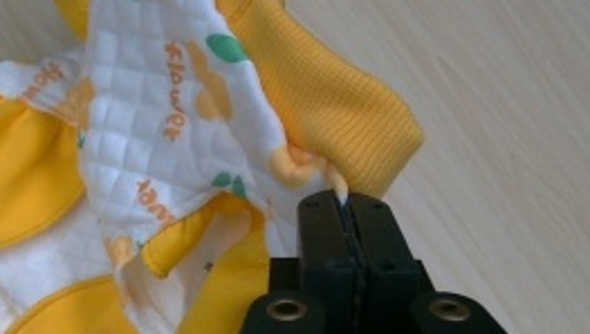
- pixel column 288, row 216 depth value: 104 mm
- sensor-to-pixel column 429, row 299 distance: 71 mm
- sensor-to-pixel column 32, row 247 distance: 200 mm
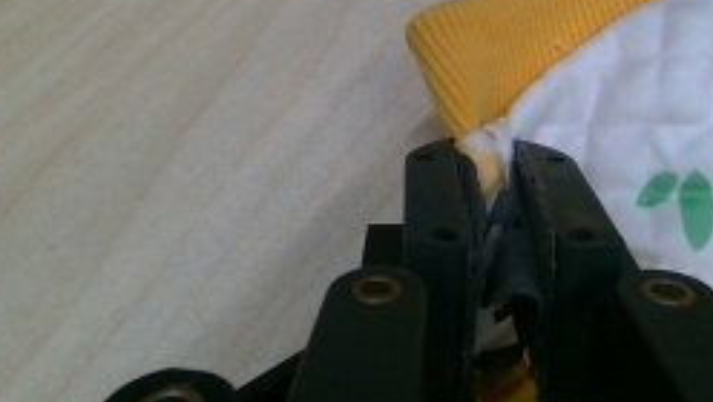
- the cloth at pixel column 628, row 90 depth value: 97 mm
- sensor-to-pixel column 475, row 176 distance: 96 mm
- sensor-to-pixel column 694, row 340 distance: 61 mm
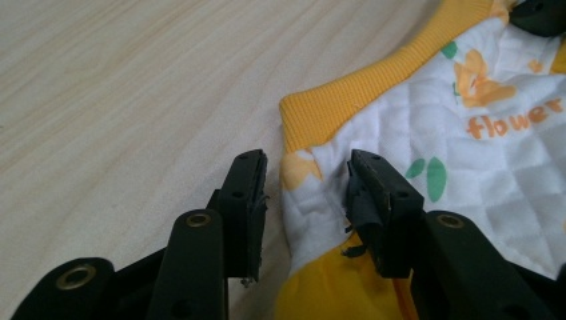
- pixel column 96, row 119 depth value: 125 mm
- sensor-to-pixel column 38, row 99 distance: 128 mm
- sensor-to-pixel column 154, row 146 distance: 122 mm
